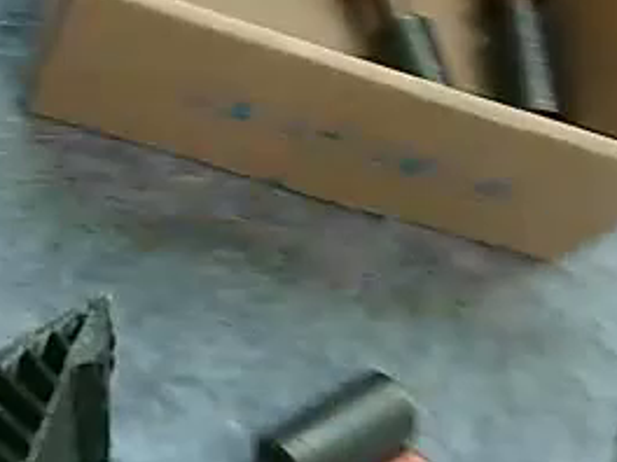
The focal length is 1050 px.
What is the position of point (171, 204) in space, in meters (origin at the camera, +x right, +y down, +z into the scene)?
(-0.032, -0.006, 0.252)

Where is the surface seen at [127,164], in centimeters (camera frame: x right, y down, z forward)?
(-4.3, -1.6, 25.1)

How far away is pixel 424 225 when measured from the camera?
0.919ft

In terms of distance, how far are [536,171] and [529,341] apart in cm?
5.0

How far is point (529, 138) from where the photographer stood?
24.2 cm

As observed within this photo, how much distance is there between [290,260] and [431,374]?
0.141 ft

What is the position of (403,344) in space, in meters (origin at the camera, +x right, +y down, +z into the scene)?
(0.022, 0.027, 0.264)

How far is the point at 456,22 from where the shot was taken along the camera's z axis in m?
0.32

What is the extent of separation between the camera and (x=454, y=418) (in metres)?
0.26

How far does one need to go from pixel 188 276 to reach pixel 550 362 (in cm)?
9.8

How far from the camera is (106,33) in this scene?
21.5 centimetres

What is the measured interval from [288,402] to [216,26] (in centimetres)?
8.7

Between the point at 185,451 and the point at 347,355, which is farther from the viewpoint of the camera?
the point at 347,355

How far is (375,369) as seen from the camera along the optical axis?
25.7 cm

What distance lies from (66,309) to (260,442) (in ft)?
0.17

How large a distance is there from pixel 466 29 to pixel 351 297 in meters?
0.10

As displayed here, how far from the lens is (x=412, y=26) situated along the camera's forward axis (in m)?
0.29

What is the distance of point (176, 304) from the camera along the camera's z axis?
0.24 metres

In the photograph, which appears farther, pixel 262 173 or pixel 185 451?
pixel 262 173

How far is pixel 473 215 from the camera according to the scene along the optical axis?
0.897ft
